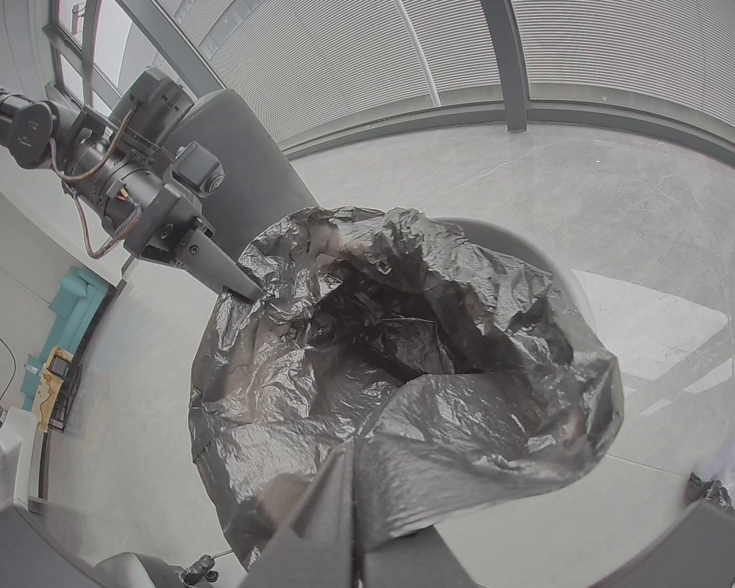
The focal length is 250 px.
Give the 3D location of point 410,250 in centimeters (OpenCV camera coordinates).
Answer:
(2.8, -2.8, 16.0)

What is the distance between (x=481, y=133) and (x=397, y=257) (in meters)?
0.85

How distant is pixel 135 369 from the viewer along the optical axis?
819 mm

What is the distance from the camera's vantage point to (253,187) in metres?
0.37

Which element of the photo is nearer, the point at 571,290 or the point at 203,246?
the point at 571,290

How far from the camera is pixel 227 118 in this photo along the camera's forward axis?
11.95 inches

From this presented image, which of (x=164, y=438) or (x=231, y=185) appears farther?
(x=164, y=438)

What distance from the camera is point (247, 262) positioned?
0.19 m

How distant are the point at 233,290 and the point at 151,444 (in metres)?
0.83

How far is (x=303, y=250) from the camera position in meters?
0.20

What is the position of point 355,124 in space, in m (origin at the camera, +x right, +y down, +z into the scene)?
(-0.050, -0.839, 1.086)

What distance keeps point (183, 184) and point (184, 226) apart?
43 millimetres

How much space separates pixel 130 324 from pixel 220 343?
1773 millimetres

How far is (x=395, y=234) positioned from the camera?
16.8cm

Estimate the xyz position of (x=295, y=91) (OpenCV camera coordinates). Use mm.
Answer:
(-340, -1017, 998)

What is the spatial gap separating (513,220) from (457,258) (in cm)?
43.9

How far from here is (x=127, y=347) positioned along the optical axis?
3.302ft

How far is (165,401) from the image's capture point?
60.5 centimetres

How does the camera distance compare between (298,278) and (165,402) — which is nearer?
(298,278)

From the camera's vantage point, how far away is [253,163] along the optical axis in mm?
357

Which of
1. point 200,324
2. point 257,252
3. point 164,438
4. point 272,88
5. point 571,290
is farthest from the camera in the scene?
point 272,88

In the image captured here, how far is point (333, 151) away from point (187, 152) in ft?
3.87

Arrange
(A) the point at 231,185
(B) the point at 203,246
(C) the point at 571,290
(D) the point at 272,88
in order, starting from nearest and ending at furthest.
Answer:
(C) the point at 571,290
(B) the point at 203,246
(A) the point at 231,185
(D) the point at 272,88
